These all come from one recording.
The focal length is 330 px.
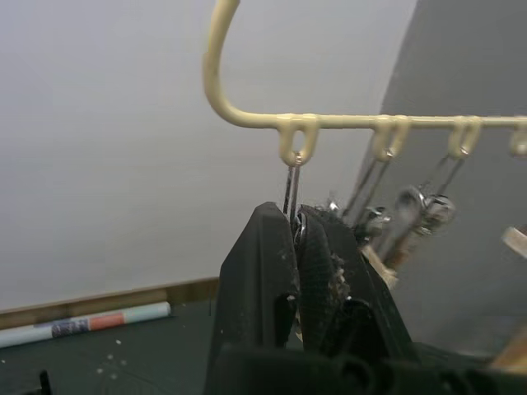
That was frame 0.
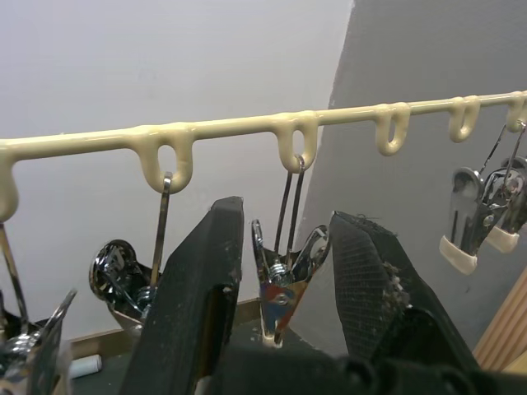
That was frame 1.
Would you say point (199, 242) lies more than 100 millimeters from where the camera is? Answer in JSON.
{"estimate": false}
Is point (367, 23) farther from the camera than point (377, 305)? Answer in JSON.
{"estimate": true}
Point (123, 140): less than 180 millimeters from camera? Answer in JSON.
{"estimate": true}
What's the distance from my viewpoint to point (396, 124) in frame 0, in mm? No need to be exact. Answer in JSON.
{"estimate_mm": 136}
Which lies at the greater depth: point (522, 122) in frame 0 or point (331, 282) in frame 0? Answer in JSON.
{"estimate": "point (522, 122) in frame 0"}
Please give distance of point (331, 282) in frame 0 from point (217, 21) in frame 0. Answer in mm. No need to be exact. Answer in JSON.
{"estimate_mm": 87}
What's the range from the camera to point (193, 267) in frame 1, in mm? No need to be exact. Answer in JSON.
{"estimate_mm": 68}
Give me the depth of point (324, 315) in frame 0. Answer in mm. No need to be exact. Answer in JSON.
{"estimate_mm": 67}
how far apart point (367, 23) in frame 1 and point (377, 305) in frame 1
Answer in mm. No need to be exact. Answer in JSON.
{"estimate_mm": 863}
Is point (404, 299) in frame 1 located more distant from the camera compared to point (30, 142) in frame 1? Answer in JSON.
{"estimate": false}
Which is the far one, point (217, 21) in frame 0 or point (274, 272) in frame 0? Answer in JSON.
{"estimate": "point (217, 21) in frame 0"}
